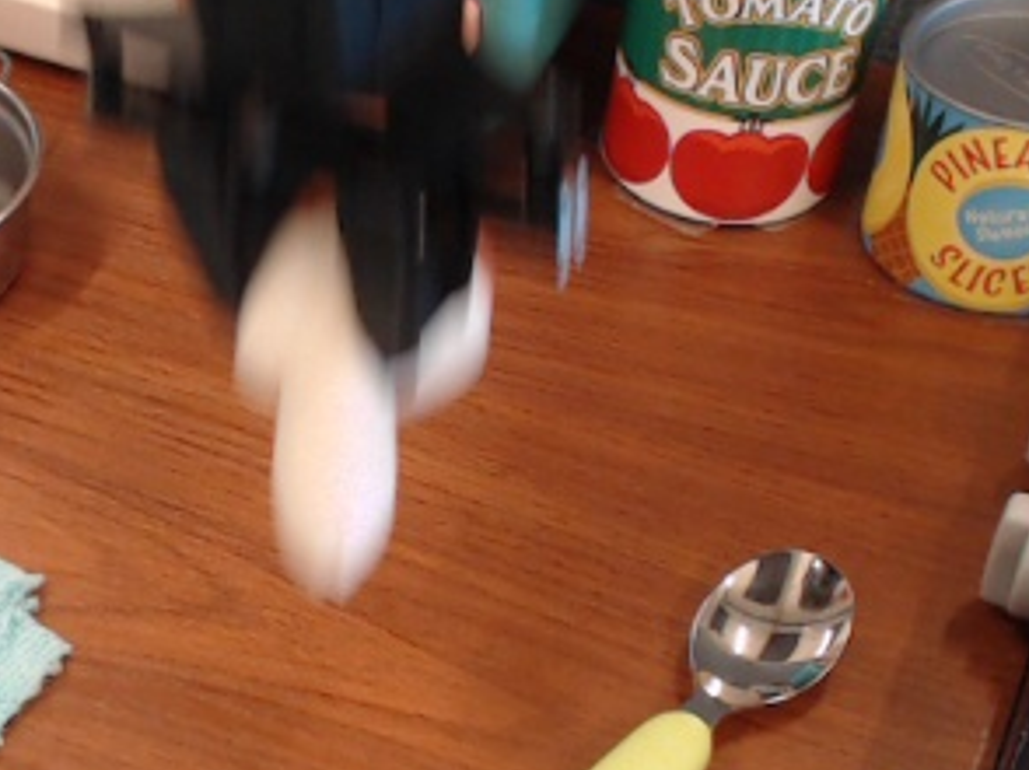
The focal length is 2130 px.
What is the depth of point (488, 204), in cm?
36.8
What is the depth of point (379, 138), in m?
0.35
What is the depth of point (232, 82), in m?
0.36
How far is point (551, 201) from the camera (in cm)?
35.5
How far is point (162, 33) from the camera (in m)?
0.38
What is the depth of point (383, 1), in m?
0.35
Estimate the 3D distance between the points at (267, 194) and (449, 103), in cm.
4.4
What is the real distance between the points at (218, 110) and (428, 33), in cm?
3.9
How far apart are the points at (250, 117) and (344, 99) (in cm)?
2.0
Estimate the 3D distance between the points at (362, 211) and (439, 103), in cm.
2.7
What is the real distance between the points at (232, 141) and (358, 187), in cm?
2.8
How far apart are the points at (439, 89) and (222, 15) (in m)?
0.04
